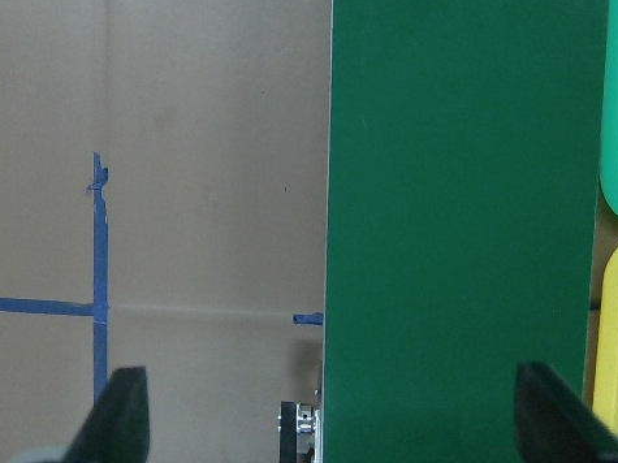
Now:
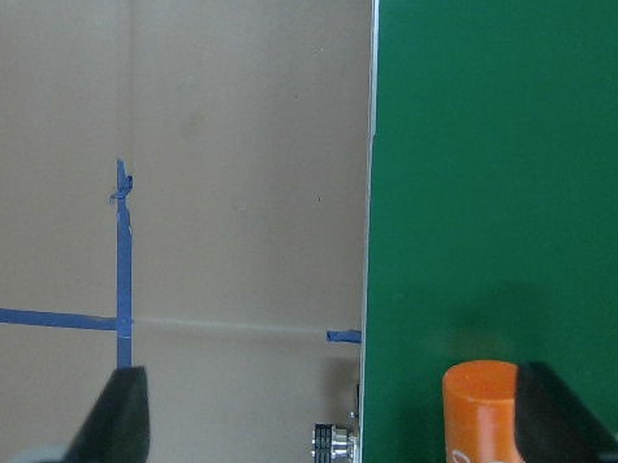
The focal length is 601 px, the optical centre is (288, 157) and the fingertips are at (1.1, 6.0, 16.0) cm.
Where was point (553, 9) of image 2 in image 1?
[490, 17]
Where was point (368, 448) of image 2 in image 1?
[329, 434]
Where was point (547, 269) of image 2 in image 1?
[490, 258]
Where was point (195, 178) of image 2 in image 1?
[168, 170]
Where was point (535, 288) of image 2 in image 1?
[480, 275]
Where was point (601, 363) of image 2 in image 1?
[542, 340]
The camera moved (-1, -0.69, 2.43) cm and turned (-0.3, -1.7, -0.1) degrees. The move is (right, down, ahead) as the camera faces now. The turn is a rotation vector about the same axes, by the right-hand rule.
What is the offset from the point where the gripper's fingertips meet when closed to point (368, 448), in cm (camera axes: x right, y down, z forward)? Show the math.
In image 1: (329, 434)
Lens distortion: small
Without the rotation = (329, 434) rotated by (0.3, 1.7, 0.1) degrees = (346, 431)
Parallax in x = 346 − 368 = -22 px
Pixels from centre = 346 − 288 = 58 px
Depth = (focal length × move right − pixels from centre × move ahead) ÷ parallax = (601 × (-1) − 58 × 2.43) ÷ (-22) = (-601 − 140.94) ÷ (-22) = -741.94 ÷ (-22) = 33.7 cm
Right of the camera = (x − centre x) × depth ÷ focal length = (368 − 288) × 33.7 ÷ 601 = 4.5 cm
Down from the camera = (y − centre y) × depth ÷ focal length = (448 − 157) × 33.7 ÷ 601 = 16.3 cm
Offset = (right, down, depth) − fingertips = (4.5, 16.3, 33.7) − (1.1, 6.0, 16.0) = (3.4, 10.3, 17.7) cm
Would closing now pinch that exact spot? no
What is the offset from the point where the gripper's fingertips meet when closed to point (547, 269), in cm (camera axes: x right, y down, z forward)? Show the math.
In image 1: (490, 258)
Lens distortion: small
Without the rotation = (490, 258) rotated by (0.3, 1.7, 0.1) degrees = (510, 256)
Parallax in x = 510 − 547 = -37 px
Pixels from centre = 510 − 288 = 222 px
Depth = (focal length × move right − pixels from centre × move ahead) ÷ parallax = (601 × (-1) − 222 × 2.43) ÷ (-37) = (-601 − 539.46) ÷ (-37) = -1140.46 ÷ (-37) = 30.8 cm
Right of the camera = (x − centre x) × depth ÷ focal length = (547 − 288) × 30.8 ÷ 601 = 13.3 cm
Down from the camera = (y − centre y) × depth ÷ focal length = (269 − 157) × 30.8 ÷ 601 = 5.7 cm
Offset = (right, down, depth) − fingertips = (13.3, 5.7, 30.8) − (1.1, 6.0, 16.0) = (12.2, -0.3, 14.8) cm
Would closing now pinch that exact spot? no
